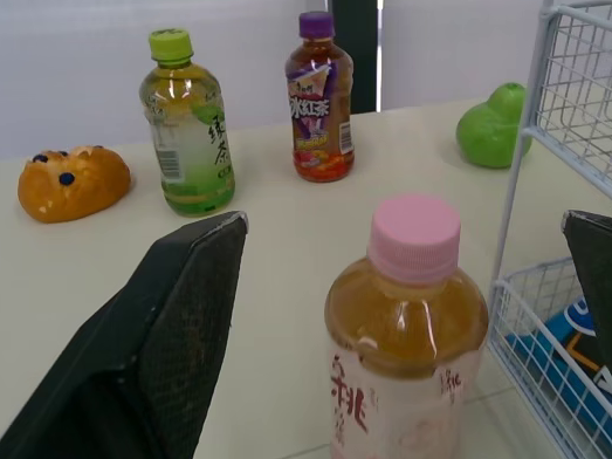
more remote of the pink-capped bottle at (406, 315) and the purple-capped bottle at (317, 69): purple-capped bottle
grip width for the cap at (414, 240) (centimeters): 3
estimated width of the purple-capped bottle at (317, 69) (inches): 2
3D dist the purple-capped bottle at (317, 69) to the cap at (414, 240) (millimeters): 290
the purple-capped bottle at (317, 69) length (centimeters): 16
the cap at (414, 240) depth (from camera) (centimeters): 14
